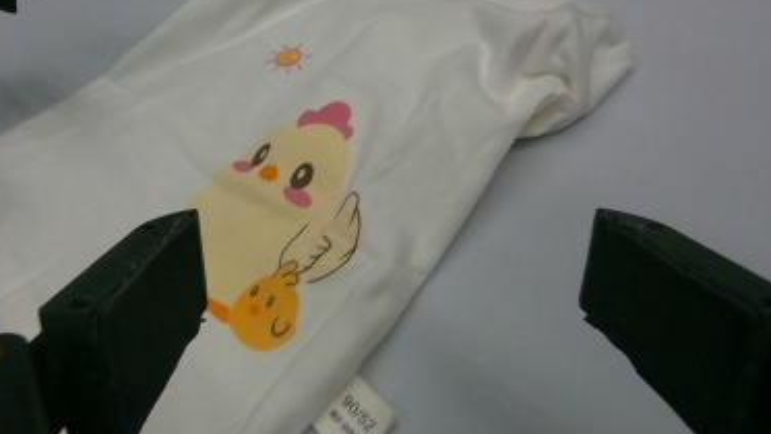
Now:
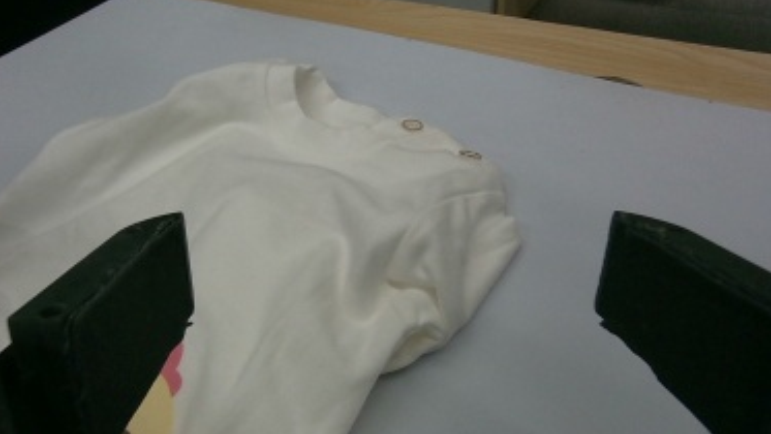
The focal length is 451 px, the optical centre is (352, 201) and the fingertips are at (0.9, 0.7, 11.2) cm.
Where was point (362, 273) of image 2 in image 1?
[505, 61]
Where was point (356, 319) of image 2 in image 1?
[498, 95]
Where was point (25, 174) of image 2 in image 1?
[181, 12]
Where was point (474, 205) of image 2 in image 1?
[595, 27]
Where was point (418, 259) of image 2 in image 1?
[556, 47]
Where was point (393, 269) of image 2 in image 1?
[532, 58]
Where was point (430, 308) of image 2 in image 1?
[564, 87]
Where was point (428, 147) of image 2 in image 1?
out of view
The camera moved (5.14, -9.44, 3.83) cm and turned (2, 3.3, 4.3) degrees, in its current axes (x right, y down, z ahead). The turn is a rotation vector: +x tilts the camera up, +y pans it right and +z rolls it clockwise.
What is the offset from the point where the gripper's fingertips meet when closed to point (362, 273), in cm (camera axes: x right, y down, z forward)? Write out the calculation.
Match in image 1: (505, 61)
Lens distortion: small
Without the rotation = (505, 61) rotated by (-2, -3.3, -4.3) degrees = (465, 70)
Parallax in y = 70 - 273 = -203 px
Pixels from centre = 70 - 201 = -131 px
Depth = (focal length * move down - pixels from centre * move ahead) / parallax = (451 * (-9.44) - (-131) * 3.83) / (-203) = (-4257.44 - (-501.73)) / (-203) = -3755.71 / (-203) = 18.5 cm
Right of the camera = (x - centre x) * depth / focal length = (362 - 352) * 18.5 / 451 = 0.4 cm
Down from the camera = (y - centre y) * depth / focal length = (273 - 201) * 18.5 / 451 = 3.0 cm
From the fingertips = (right, down, depth) - fingertips = (0.4, 3.0, 18.5) - (0.9, 0.7, 11.2) = (-0.5, 2.3, 7.3) cm
Would closing now pinch that exact spot? no
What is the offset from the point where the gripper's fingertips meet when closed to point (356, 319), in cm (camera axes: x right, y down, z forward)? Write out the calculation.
Match in image 1: (498, 95)
Lens distortion: small
Without the rotation = (498, 95) rotated by (-2, -3.3, -4.3) degrees = (461, 104)
Parallax in y = 104 - 319 = -215 px
Pixels from centre = 104 - 201 = -97 px
Depth = (focal length * move down - pixels from centre * move ahead) / parallax = (451 * (-9.44) - (-97) * 3.83) / (-215) = (-4257.44 - (-371.51)) / (-215) = -3885.93 / (-215) = 18.1 cm
Right of the camera = (x - centre x) * depth / focal length = (356 - 352) * 18.1 / 451 = 0.2 cm
Down from the camera = (y - centre y) * depth / focal length = (319 - 201) * 18.1 / 451 = 4.7 cm
From the fingertips = (right, down, depth) - fingertips = (0.2, 4.7, 18.1) - (0.9, 0.7, 11.2) = (-0.7, 4.0, 6.9) cm
Would closing now pinch that exact spot? no
